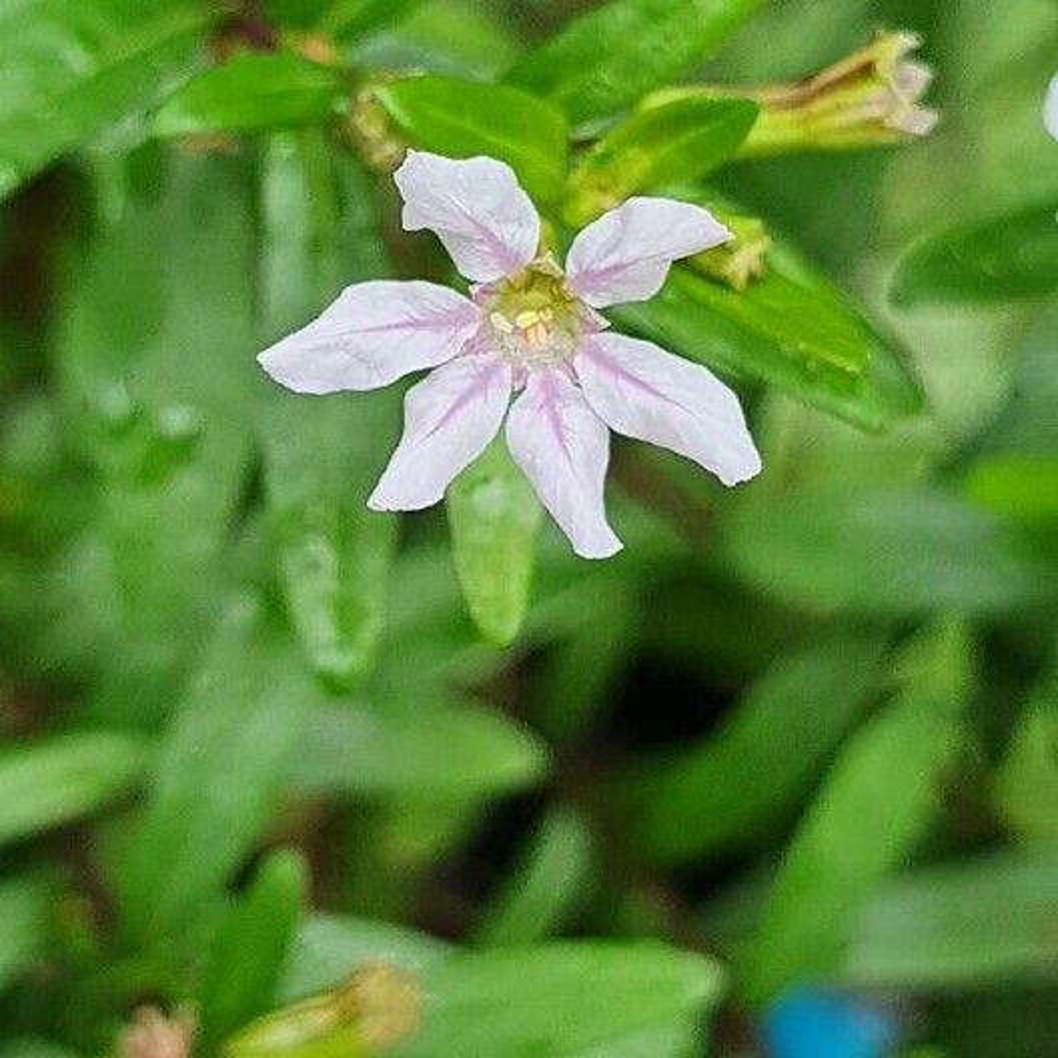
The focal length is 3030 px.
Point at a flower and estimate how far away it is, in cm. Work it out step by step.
Position in the image: (523, 349)
Edge pixels: (331, 305), (736, 401)
Size in pixels = √((736 - 331)² + (401 - 305)²) = 416 px
Real size ≈ 1.1 cm
Distance = focal length × real size / size in pixels = 3030 × 1.1 / 416 = 8.0 cm
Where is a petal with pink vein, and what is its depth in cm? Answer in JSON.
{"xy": [373, 337], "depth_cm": 8.0}
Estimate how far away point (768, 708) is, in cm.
11.3
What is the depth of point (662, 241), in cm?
7.9
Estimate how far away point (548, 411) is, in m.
0.08
